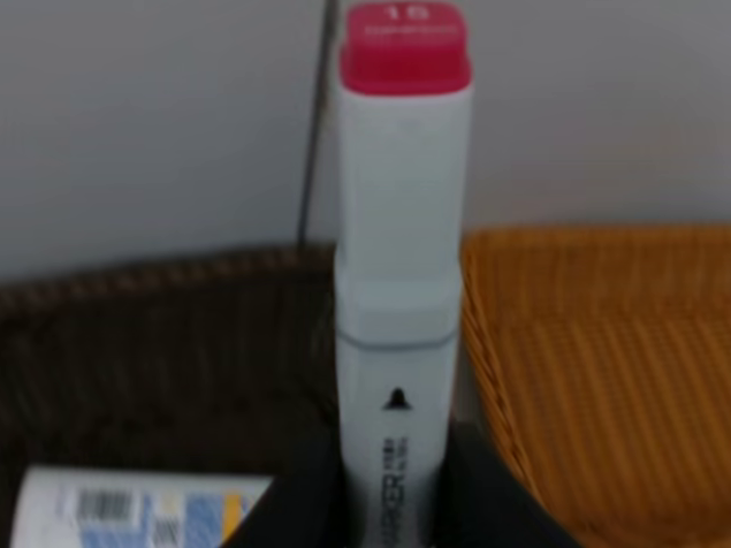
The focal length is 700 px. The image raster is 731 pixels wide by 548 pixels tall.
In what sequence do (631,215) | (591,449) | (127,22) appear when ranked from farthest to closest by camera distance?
(631,215) > (591,449) > (127,22)

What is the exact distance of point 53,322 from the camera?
0.406 metres

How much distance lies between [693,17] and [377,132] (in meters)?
0.389

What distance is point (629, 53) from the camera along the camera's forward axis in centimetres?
40.2

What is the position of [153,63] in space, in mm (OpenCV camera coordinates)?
(-108, -107, 361)

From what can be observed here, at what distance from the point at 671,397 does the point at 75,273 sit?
0.392 metres

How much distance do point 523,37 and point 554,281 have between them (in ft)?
0.582

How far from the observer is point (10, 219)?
427 millimetres

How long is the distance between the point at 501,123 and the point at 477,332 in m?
0.129

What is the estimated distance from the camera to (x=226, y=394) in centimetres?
39.7

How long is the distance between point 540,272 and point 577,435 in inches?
4.54

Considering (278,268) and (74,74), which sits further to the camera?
(278,268)

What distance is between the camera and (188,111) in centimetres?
39.0

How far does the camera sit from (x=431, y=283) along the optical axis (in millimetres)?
79

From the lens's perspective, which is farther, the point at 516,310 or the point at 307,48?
the point at 516,310

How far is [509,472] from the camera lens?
0.099 meters

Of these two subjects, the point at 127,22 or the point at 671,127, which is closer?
the point at 127,22

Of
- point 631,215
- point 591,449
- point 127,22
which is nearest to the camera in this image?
point 127,22

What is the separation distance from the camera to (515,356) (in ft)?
1.492

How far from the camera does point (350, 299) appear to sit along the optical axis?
7.9 centimetres

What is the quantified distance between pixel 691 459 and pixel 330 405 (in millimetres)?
227

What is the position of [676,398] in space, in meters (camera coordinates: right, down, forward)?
(0.204, 0.082, 0.460)

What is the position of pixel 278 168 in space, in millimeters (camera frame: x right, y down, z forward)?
(-55, -66, 437)
